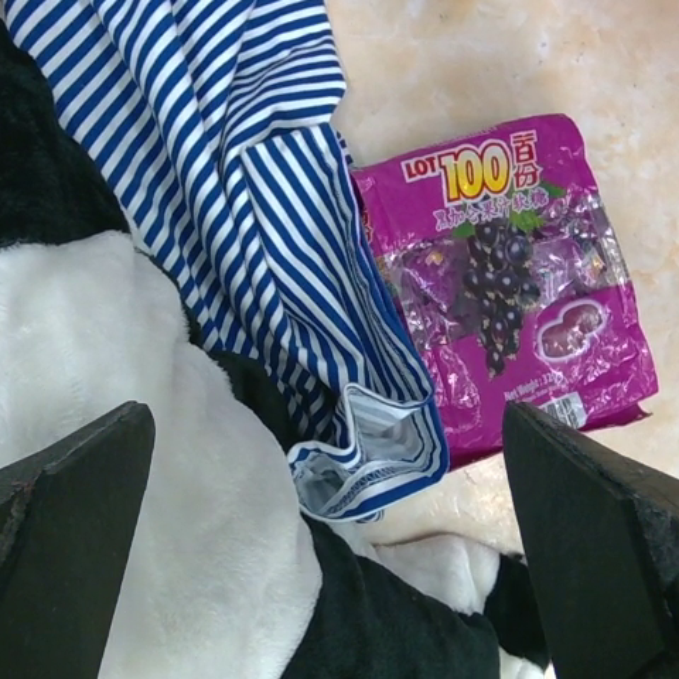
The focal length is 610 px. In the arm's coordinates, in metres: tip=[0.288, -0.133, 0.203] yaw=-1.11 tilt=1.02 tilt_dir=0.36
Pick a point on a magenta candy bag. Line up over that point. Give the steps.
Magenta candy bag: at (490, 229)
Going straight down, the gripper lands at: (280, 423)
Error right in the image ≈ 0.104 m
Error up in the image ≈ 0.097 m
Image right, in the arm's axes = (cos(yaw), sin(yaw)) = (cos(-1.11), sin(-1.11)) = (0.445, -0.896)
Image up, in the arm's axes = (-sin(yaw), cos(yaw)) = (0.896, 0.445)
Move = error right × image right + error up × image up = 0.104 × (0.445, -0.896) + 0.097 × (0.896, 0.445) = (0.133, -0.050) m
Target = tip + move = (0.288, -0.133) + (0.133, -0.050) = (0.421, -0.183) m
Distance to move = √(0.133² + (-0.050)²) = 0.142 m
Lined up before the move (within 0.02 m)? 0.142 ≥ 0.02, so no
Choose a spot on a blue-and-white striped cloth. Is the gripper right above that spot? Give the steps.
Blue-and-white striped cloth: at (198, 84)
Going straight down, the gripper lands at: (280, 423)
Error right in the image ≈ -0.043 m
Error up in the image ≈ 0.174 m
Image right, in the arm's axes = (cos(yaw), sin(yaw)) = (cos(-1.11), sin(-1.11)) = (0.445, -0.896)
Image up, in the arm's axes = (-sin(yaw), cos(yaw)) = (0.896, 0.445)
Move = error right × image right + error up × image up = -0.043 × (0.445, -0.896) + 0.174 × (0.896, 0.445) = (0.137, 0.116) m
Target = tip + move = (0.288, -0.133) + (0.137, 0.116) = (0.425, -0.017) m
Distance to move = √(0.137² + 0.116²) = 0.180 m
Lined up (within 0.02 m)? 0.180 ≥ 0.02, so no
